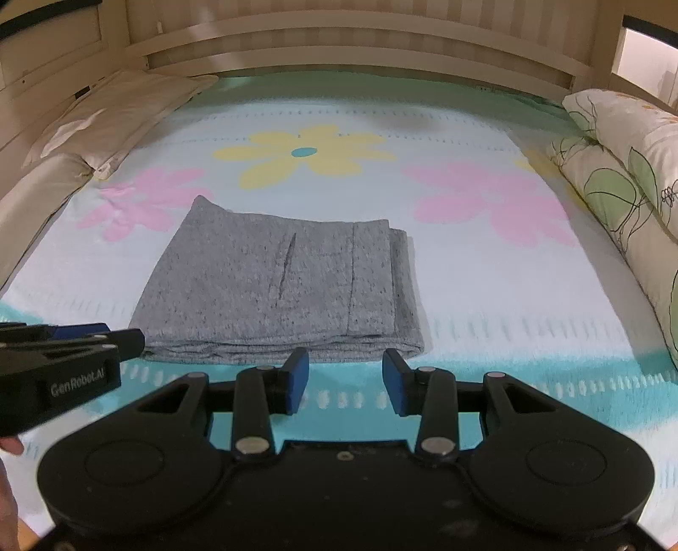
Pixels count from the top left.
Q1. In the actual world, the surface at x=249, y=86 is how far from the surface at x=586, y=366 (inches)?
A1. 45.3 in

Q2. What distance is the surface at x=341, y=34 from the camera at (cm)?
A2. 84.2 cm

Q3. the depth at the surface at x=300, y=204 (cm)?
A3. 46.3 cm

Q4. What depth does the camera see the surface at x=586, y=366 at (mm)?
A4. 294 mm

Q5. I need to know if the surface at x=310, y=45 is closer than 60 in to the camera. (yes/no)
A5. Yes

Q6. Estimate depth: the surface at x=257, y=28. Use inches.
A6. 31.1 in

